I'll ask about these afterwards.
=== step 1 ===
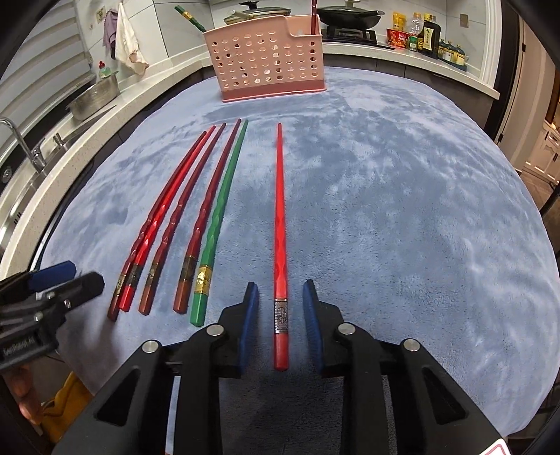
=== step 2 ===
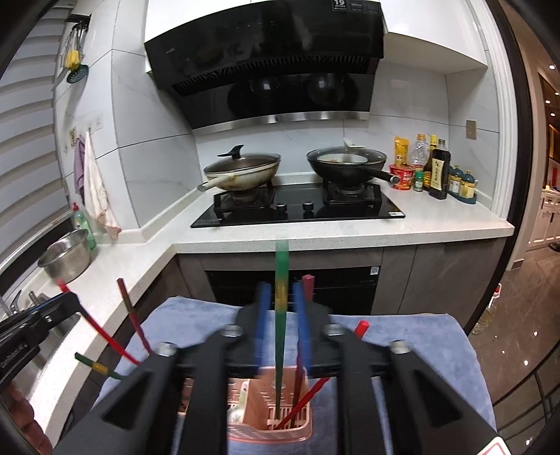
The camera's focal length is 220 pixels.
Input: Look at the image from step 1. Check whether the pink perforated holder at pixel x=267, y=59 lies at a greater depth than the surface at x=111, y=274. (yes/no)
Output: Yes.
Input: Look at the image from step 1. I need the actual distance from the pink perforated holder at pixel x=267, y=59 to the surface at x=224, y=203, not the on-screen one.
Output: 268 mm.
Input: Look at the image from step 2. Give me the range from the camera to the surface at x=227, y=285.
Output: 749 mm.
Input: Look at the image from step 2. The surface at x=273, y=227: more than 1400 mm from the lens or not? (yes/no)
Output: No.
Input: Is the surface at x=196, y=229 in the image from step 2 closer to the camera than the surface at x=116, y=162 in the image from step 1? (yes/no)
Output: No.
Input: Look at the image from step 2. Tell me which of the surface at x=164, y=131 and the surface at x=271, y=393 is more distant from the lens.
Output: The surface at x=164, y=131.
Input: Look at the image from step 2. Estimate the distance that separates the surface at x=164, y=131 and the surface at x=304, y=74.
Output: 654 mm.
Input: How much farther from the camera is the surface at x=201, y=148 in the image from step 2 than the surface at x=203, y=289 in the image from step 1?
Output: 960 mm.
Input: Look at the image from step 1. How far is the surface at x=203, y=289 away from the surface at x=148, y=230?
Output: 87 mm.
